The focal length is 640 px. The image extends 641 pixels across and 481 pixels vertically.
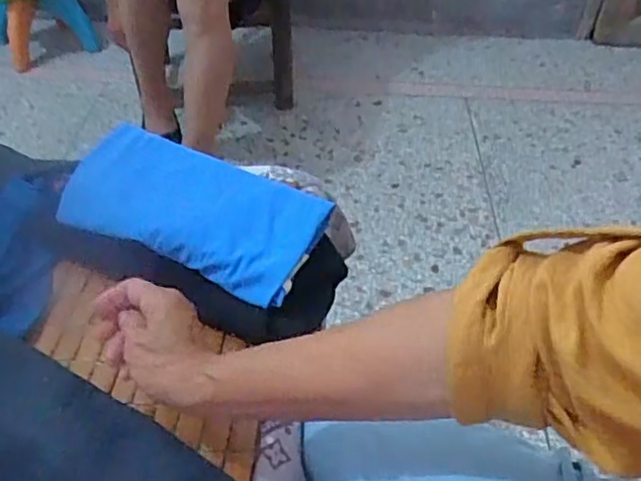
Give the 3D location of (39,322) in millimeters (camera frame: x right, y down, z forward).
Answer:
(-260, 76, 597)

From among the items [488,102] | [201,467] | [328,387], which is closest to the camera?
[328,387]

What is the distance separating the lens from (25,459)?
461mm

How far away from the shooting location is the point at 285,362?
412 millimetres

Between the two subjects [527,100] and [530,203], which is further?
[527,100]

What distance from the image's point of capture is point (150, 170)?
623 millimetres

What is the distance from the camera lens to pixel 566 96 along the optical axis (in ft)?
6.139

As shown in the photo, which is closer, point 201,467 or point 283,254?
point 201,467

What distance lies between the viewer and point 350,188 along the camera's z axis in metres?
1.482

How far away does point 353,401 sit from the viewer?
1.314ft

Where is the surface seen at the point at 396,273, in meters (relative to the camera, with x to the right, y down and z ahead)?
(0.150, 0.065, 1.272)

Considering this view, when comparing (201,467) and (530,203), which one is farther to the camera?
(530,203)

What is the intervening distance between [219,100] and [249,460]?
3.911 ft

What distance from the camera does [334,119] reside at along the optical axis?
170.5 centimetres

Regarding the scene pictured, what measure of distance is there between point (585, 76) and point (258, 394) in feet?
6.143

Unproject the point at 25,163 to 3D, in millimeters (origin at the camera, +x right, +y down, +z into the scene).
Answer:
(-348, -90, 758)

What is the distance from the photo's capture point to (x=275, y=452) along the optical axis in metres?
0.490

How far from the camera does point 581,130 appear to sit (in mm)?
1719

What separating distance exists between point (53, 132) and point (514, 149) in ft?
3.897

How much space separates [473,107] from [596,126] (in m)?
0.328

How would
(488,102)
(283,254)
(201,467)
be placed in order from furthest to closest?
1. (488,102)
2. (283,254)
3. (201,467)

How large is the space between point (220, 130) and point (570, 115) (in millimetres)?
962

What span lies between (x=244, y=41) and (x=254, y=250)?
1.267 m
